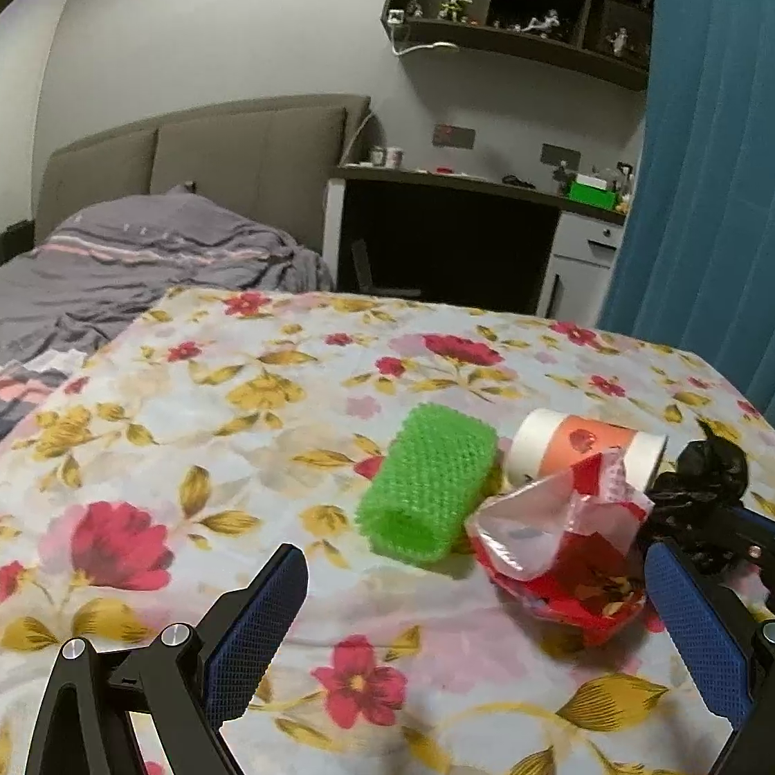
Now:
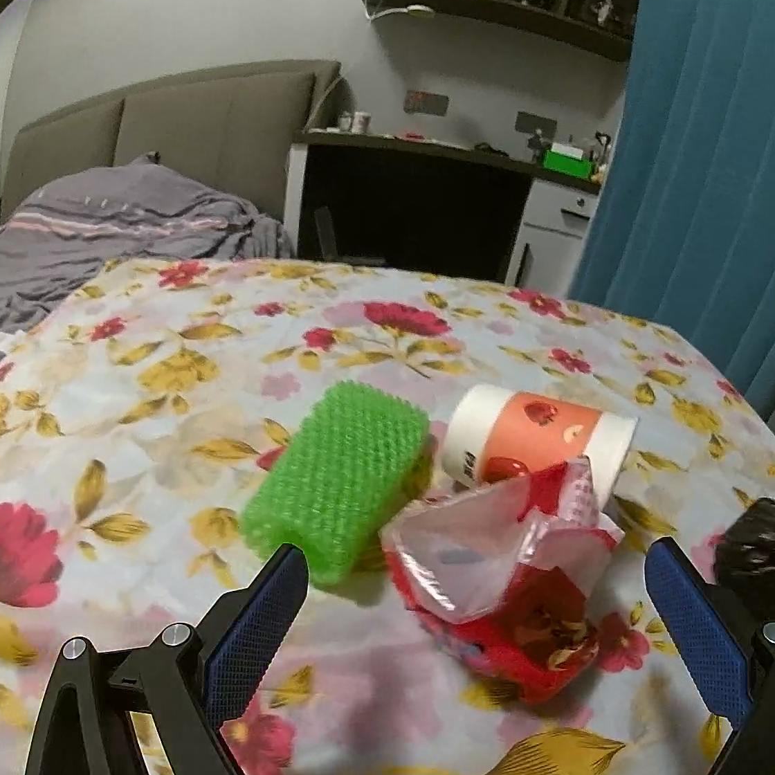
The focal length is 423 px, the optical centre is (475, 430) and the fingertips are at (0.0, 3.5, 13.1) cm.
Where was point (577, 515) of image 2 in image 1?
[613, 494]
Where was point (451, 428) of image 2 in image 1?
[515, 443]
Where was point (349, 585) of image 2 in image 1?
[446, 562]
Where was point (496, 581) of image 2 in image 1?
[552, 547]
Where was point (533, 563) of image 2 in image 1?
[576, 531]
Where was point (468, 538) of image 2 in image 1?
[530, 519]
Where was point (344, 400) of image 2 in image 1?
[429, 418]
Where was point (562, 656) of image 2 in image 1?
[614, 607]
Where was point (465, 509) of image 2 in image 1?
[526, 498]
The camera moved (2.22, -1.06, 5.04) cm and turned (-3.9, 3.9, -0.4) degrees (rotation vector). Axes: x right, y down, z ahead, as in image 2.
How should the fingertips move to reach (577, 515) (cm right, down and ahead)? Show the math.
In image 1: (613, 494)
Lens distortion: small
Without the rotation = (613, 494) rotated by (3.9, -3.9, 0.4) degrees = (580, 465)
Shift in y = 465 - 515 = -50 px
Pixels from centre = 465 - 430 = 35 px
Depth = (focal length * move down - pixels from centre * move ahead) / shift = (423 * (-1.06) - 35 * 5.04) / (-50) = (-448.38 - 176.4) / (-50) = -624.78 / (-50) = 12.5 cm
Right of the camera = (x - centre x) * depth / focal length = (577 - 475) * 12.5 / 423 = 3.0 cm
Down from the camera = (y - centre y) * depth / focal length = (515 - 430) * 12.5 / 423 = 2.5 cm
From the fingertips = (right, down, depth) - fingertips = (3.0, 2.5, 12.5) - (0.0, 3.5, 13.1) = (3.0, -1.0, -0.6) cm
If I closed now, would that point be between the fingertips? maybe
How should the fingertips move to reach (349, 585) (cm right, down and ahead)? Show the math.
In image 1: (446, 562)
Lens distortion: too large to triangulate
Depth by eye: about 16.4 cm
Right of the camera: about -5.3 cm
Down from the camera: about 6.5 cm
From the fingertips = (right, down, depth) - fingertips = (-5.3, 6.5, 16.4) - (0.0, 3.5, 13.1) = (-5.3, 3.0, 3.3) cm
If I closed now, would that point be between the fingertips? no
